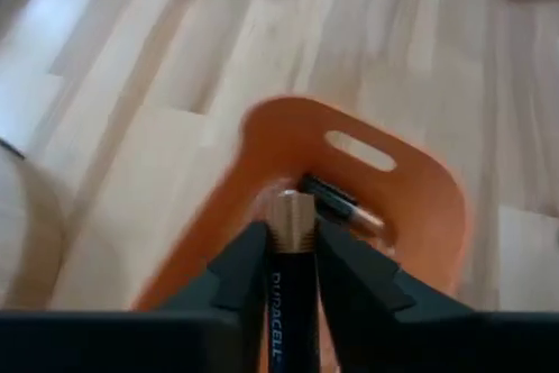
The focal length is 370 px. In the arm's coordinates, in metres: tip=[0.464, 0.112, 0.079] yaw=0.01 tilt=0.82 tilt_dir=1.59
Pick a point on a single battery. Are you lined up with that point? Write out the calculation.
Single battery: at (287, 280)
Where the gripper would land if lowered straight down: (296, 239)
Offset right in the image ≈ -0.004 m
Offset up in the image ≈ -0.014 m
Image right, in the arm's axes = (cos(yaw), sin(yaw)) = (cos(0.01), sin(0.01)) = (1.000, 0.010)
Image up, in the arm's axes = (-sin(yaw), cos(yaw)) = (-0.010, 1.000)
Move = offset right × image right + offset up × image up = -0.004 × (1.000, 0.010) + (-0.014) × (-0.010, 1.000) = (-0.004, -0.014) m
Target = tip + move = (0.464, 0.112) + (-0.004, -0.014) = (0.460, 0.098) m
Distance to move = √((-0.004)² + (-0.014)²) = 0.015 m
Lined up (within 0.02 m)? 0.015 < 0.02, so yes
